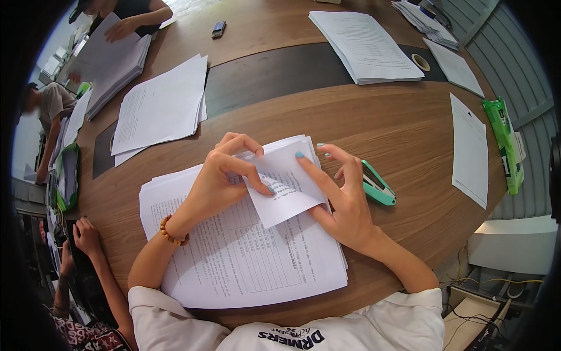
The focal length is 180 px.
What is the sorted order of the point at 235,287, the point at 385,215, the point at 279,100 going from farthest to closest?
the point at 279,100 > the point at 385,215 > the point at 235,287

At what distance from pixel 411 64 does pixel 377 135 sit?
262 millimetres

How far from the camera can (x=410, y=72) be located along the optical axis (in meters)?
0.308

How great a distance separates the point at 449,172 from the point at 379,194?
0.227 meters

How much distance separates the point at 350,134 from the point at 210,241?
0.287 metres

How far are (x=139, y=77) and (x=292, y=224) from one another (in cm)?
60.4

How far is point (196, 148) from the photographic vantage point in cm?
30.5

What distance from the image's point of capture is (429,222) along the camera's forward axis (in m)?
0.270

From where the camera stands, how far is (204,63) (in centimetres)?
32.7

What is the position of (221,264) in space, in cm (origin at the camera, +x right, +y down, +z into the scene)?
(-9.2, 11.9, 21.7)

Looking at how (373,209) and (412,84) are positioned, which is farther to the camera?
(412,84)

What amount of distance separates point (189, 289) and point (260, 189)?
20.0cm

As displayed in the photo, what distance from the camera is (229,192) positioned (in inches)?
7.56

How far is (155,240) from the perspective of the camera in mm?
177

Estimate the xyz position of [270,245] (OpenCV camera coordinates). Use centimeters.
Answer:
(-2.3, 8.7, 22.0)

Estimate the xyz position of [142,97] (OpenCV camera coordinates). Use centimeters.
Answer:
(-39.1, -21.4, 32.8)

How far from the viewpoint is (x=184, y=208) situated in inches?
7.19

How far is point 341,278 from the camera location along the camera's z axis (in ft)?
0.688

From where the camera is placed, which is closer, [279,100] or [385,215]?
[385,215]

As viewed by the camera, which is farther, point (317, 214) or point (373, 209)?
point (373, 209)

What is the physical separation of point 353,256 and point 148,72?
0.698 m

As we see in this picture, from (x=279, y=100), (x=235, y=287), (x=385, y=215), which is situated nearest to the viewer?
(x=235, y=287)

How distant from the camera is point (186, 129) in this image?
0.984 feet
